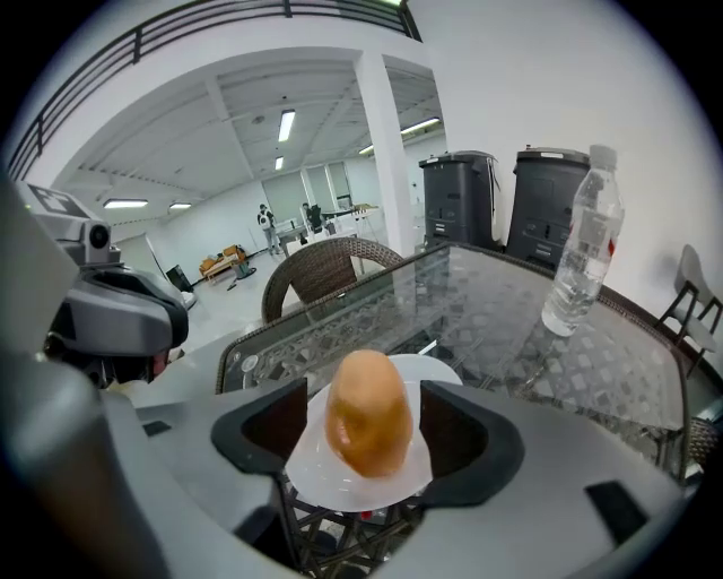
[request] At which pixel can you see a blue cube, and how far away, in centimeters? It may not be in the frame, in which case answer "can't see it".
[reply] can't see it
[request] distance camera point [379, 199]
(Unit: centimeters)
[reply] approx. 572.3 cm
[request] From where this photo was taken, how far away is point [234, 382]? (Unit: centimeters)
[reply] approx. 19.9 cm
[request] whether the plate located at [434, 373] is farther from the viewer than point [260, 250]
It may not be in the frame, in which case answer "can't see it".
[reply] no
